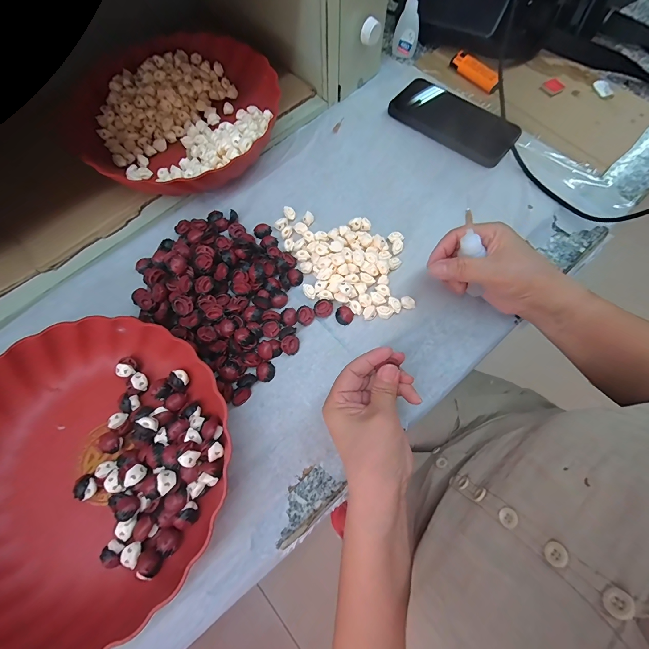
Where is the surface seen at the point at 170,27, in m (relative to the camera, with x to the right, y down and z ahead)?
(-0.253, -0.486, 0.505)

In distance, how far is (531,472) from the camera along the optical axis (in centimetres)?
21.2

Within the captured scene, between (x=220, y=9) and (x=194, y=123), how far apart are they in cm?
22.5

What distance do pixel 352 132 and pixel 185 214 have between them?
0.245 meters

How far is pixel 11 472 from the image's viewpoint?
0.286 m

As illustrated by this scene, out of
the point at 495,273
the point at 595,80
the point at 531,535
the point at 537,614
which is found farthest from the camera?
the point at 595,80

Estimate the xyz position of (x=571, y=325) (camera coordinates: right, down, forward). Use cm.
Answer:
(23.0, 0.1, 28.7)

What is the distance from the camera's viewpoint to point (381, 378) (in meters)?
0.258

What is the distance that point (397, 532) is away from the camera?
0.787 feet

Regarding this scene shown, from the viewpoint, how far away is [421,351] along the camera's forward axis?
31.8 centimetres

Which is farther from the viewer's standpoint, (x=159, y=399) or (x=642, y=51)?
(x=642, y=51)

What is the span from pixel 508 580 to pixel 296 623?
3.311 ft

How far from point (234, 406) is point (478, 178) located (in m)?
0.399

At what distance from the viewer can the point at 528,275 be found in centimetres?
26.2

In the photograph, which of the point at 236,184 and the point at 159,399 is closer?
the point at 159,399

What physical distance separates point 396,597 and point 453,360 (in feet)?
0.659

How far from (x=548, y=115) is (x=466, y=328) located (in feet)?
1.128

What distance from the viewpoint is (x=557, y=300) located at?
269mm

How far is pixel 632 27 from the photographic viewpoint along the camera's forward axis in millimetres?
465

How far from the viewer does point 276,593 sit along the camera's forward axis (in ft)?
2.941

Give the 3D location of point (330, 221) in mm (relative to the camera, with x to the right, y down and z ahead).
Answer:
(8, -124, 371)

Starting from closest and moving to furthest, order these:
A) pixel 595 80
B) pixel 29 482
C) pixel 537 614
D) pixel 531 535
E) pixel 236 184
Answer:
pixel 537 614
pixel 531 535
pixel 29 482
pixel 236 184
pixel 595 80

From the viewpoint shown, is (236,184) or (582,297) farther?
(236,184)
